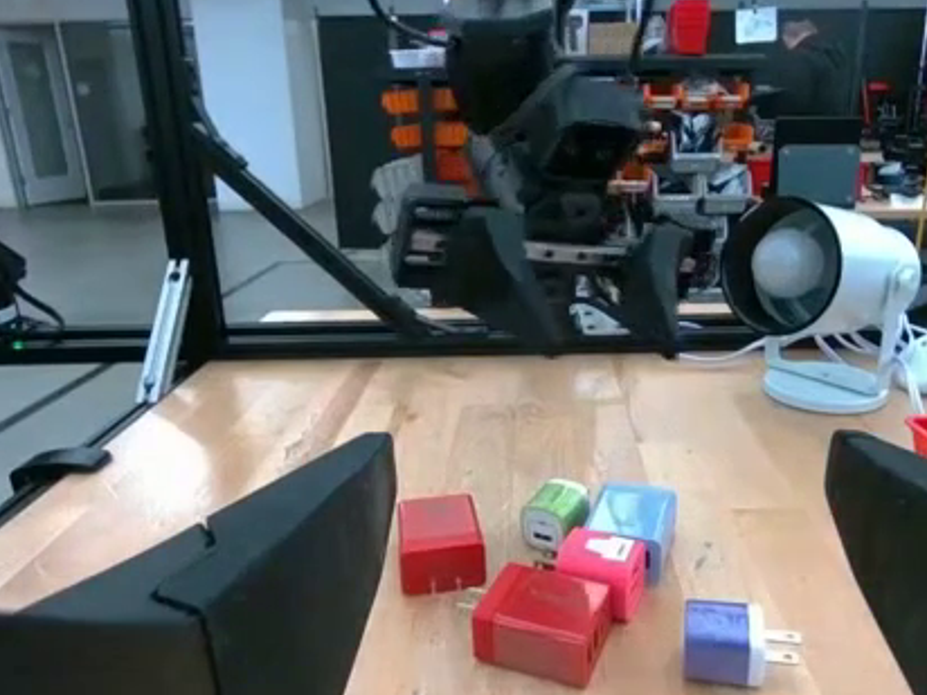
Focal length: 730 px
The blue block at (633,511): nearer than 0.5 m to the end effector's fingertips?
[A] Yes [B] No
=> A
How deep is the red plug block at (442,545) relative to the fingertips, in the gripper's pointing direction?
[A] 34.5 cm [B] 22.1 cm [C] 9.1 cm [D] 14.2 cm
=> B
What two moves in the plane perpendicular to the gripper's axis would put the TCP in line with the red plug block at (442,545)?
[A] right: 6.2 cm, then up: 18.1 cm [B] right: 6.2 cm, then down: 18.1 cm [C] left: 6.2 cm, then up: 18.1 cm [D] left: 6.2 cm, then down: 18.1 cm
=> D
